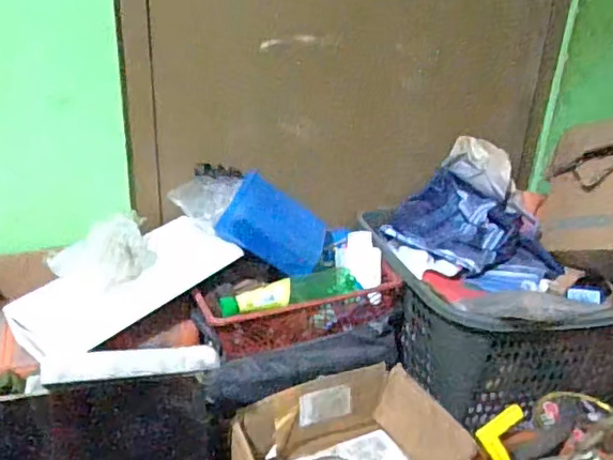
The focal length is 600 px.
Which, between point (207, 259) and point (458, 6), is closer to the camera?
point (207, 259)

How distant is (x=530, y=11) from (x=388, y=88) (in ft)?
1.022

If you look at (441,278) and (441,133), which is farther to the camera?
(441,133)

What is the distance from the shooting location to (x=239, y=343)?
94.5 centimetres

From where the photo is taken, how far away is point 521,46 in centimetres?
121.5

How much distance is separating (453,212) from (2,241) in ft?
2.707

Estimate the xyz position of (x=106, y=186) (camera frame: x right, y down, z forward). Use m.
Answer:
(-0.336, -0.073, 1.009)

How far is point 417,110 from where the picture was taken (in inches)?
48.64

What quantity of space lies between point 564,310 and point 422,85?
1.802 ft

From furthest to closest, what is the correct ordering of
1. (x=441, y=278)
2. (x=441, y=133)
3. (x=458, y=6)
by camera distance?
(x=441, y=133), (x=458, y=6), (x=441, y=278)

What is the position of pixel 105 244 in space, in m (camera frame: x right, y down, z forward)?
(-0.288, 0.021, 0.862)

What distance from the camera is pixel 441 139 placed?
4.160 ft

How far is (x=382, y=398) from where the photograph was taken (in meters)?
0.985

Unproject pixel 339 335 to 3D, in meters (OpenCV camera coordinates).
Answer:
(0.054, 0.173, 0.986)

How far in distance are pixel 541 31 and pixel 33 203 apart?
100.7 cm

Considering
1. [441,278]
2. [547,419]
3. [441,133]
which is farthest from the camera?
[441,133]

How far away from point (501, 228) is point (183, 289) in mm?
601

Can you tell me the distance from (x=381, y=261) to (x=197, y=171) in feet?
1.170

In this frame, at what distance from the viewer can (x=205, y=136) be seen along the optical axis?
3.534 feet

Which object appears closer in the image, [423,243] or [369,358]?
[369,358]

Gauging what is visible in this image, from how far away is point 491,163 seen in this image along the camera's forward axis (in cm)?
118.9

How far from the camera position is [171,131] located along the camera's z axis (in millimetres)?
1039

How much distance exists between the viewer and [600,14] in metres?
1.205
